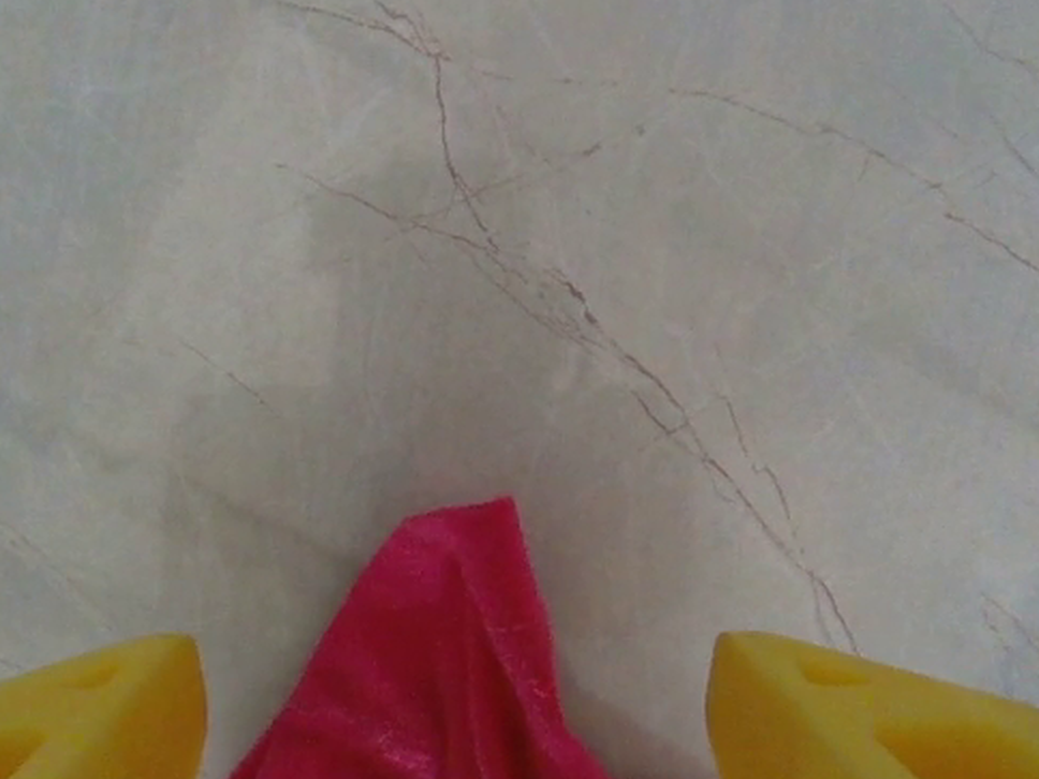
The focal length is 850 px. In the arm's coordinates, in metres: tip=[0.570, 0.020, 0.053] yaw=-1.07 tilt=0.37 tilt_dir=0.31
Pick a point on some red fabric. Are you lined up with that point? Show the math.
Red fabric: at (430, 743)
Where the gripper would land: (443, 605)
Error right in the image ≈ -0.002 m
Error up in the image ≈ -0.021 m
Image right, in the arm's axes = (cos(yaw), sin(yaw)) = (cos(-1.07), sin(-1.07)) = (0.480, -0.877)
Image up, in the arm's axes = (-sin(yaw), cos(yaw)) = (0.877, 0.480)
Move = error right × image right + error up × image up = -0.002 × (0.480, -0.877) + (-0.021) × (0.877, 0.480) = (-0.019, -0.008) m
Target = tip + move = (0.570, 0.020) + (-0.019, -0.008) = (0.551, 0.012) m
Distance to move = √((-0.019)² + (-0.008)²) = 0.021 m
Lined up (within 0.02 m)? 0.021 ≥ 0.02, so no
